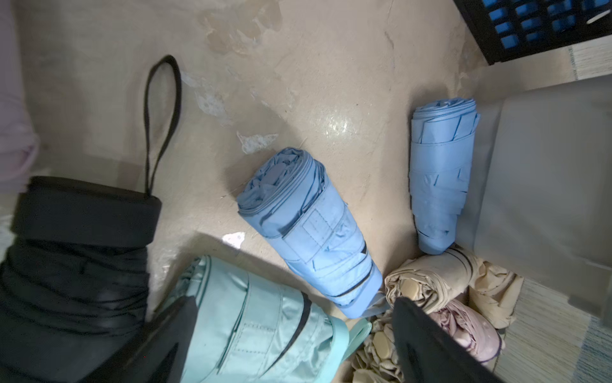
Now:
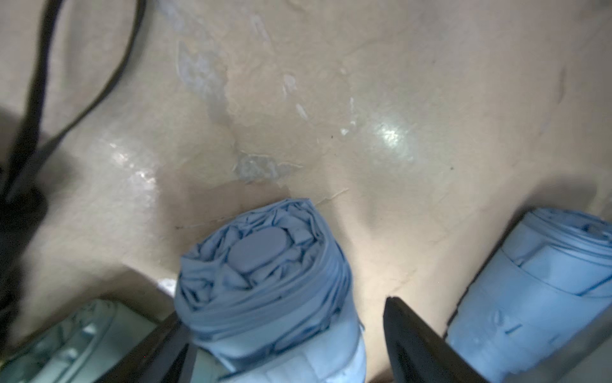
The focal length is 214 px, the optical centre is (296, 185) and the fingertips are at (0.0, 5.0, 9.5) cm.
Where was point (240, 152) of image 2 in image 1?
[242, 138]
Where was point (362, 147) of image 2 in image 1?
[304, 111]
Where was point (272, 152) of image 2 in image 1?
[259, 131]
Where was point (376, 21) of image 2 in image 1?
[282, 46]
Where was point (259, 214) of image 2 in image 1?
[265, 165]
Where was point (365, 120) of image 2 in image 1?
[298, 95]
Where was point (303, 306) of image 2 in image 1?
[305, 180]
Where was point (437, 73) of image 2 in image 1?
[323, 58]
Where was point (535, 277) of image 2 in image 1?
[429, 143]
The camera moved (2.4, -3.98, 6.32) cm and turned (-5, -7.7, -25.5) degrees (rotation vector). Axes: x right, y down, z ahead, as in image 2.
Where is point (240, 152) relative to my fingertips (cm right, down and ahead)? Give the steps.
Same point in image 1: (242, 138)
Lens distortion: small
Without the rotation = (242, 138) rotated by (5, 7.7, 25.5) degrees = (299, 107)
Parallax in x = 299 - 240 = 59 px
Pixels from centre = 299 - 296 = 3 px
Depth = (focal length * move right - pixels from centre * move ahead) / parallax = (214 * 2.4 - 3 * 6.32) / 59 = (513.6 - 18.96) / 59 = 494.64 / 59 = 8.4 cm
Right of the camera = (x - centre x) * depth / focal length = (240 - 296) * 8.4 / 214 = -2.2 cm
Down from the camera = (y - centre y) * depth / focal length = (152 - 185) * 8.4 / 214 = -1.3 cm
From the fingertips = (right, down, depth) - fingertips = (-2.2, -1.3, 8.4) - (0.0, 5.0, 9.5) = (-2.2, -6.3, -1.1) cm
Between the fingers? no
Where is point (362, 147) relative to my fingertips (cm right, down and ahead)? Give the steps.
Same point in image 1: (304, 111)
Lens distortion: small, but non-square pixels can throw off triangulation
Depth by eye ≈ 9.7 cm
Right of the camera = (x - centre x) * depth / focal length = (362 - 296) * 9.7 / 214 = 3.0 cm
Down from the camera = (y - centre y) * depth / focal length = (147 - 185) * 9.7 / 214 = -1.7 cm
From the fingertips = (right, down, depth) - fingertips = (3.0, -1.7, 9.7) - (0.0, 5.0, 9.5) = (3.0, -6.7, 0.2) cm
Between the fingers? no
